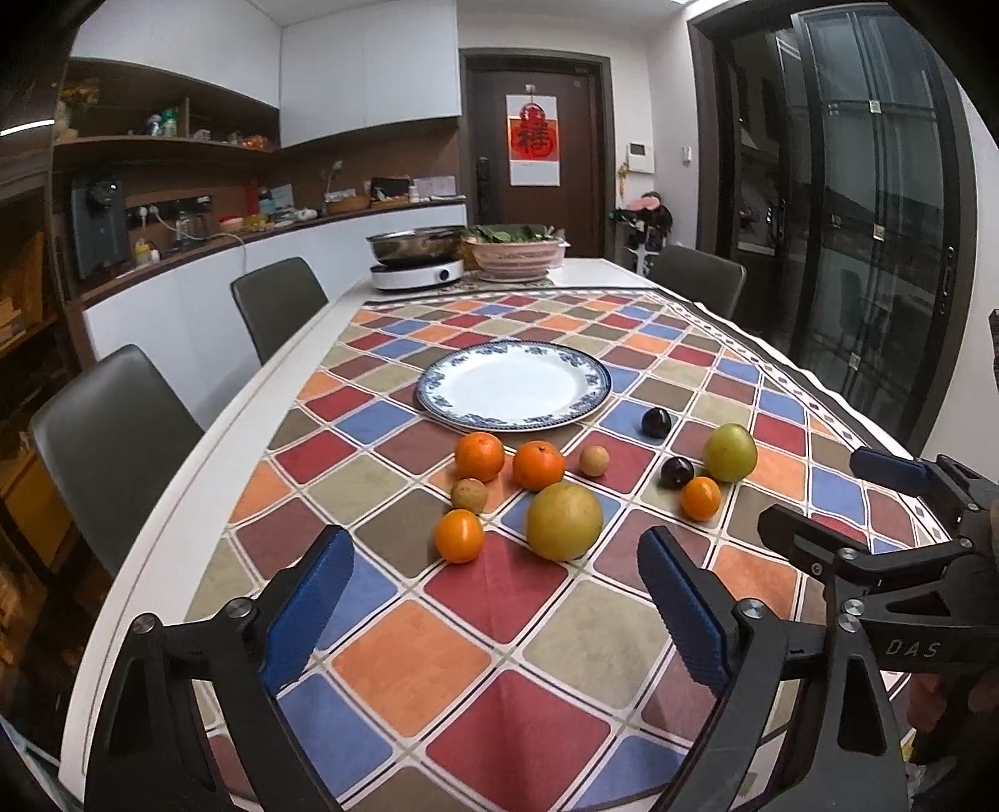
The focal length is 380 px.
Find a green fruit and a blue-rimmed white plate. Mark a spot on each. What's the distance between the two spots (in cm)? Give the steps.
Green fruit: at (730, 449), depth ≈ 26.5 cm
Blue-rimmed white plate: at (507, 385), depth ≈ 44.2 cm
Offset across the image ≈ 18.5 cm
Depth offset = 44.2 - 26.5 = 17.7 cm
Total distance = √(offset across the image² + depth offset²) = √(18.5² + 17.7²) = 25.6 cm
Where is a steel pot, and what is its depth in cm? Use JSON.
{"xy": [418, 246], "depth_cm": 83.8}
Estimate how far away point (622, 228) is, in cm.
215.2
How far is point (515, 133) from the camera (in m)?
1.965
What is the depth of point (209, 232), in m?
1.193
